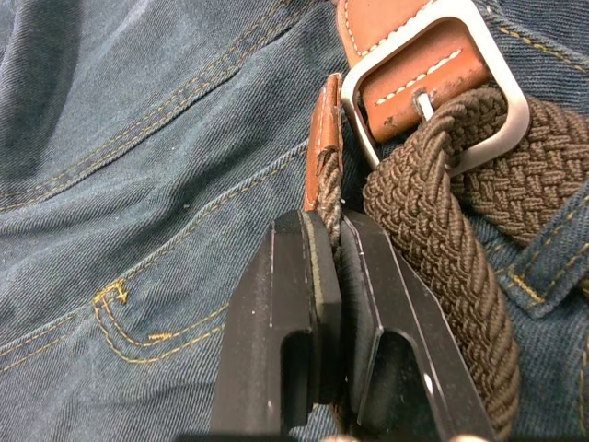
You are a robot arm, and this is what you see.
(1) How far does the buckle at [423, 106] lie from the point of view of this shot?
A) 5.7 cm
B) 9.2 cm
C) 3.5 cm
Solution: B
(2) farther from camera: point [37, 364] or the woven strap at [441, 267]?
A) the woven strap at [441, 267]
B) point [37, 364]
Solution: B
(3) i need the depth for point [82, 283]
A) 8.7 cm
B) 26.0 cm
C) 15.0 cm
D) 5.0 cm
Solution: C
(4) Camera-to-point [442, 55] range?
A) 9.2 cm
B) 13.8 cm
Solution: A
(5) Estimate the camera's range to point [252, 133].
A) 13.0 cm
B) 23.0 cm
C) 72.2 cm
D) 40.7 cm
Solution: A
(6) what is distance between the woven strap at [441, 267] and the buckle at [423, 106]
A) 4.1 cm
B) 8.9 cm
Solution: A
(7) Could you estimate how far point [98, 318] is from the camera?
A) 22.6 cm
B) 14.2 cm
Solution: B
